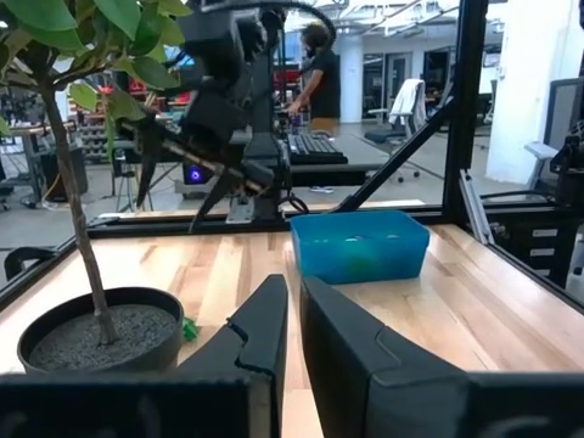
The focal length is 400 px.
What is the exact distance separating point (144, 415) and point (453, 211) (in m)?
0.994

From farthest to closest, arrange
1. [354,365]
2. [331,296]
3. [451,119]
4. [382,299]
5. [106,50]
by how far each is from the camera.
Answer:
[451,119] > [382,299] > [106,50] > [331,296] > [354,365]

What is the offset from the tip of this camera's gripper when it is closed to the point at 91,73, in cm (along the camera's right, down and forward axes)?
(-15.5, -13.3, 18.1)

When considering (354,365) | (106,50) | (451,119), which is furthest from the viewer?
(451,119)

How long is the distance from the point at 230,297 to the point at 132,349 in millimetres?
296

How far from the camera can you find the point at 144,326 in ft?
1.235

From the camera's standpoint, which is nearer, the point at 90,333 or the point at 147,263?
the point at 90,333

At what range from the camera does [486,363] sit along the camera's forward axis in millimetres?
486

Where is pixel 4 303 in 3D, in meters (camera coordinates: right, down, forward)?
(-0.464, 0.136, 0.590)

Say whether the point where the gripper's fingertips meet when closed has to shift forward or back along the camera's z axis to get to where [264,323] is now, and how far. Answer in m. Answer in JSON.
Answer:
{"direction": "back", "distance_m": 0.035}

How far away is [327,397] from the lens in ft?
0.255

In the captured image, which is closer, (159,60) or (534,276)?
(159,60)

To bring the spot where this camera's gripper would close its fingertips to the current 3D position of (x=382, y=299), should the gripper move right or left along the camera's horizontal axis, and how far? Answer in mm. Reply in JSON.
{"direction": "right", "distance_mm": 139}

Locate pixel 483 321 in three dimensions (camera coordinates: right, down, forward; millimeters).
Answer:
(265, 143, 570)

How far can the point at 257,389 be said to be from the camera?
3.4cm

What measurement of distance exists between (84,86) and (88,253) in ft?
0.475

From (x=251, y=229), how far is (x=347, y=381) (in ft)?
2.799

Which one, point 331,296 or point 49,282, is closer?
point 331,296

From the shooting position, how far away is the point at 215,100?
0.427 metres

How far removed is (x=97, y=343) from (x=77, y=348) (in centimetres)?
1.8

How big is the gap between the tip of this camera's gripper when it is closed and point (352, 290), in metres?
0.566

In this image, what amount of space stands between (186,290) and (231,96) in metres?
0.358

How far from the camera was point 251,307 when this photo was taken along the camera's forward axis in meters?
0.083

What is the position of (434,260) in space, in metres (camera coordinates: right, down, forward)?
(0.267, 0.079, 0.769)

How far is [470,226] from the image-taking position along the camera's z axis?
3.078 feet

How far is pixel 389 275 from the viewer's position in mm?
692

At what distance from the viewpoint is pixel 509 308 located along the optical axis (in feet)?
1.972
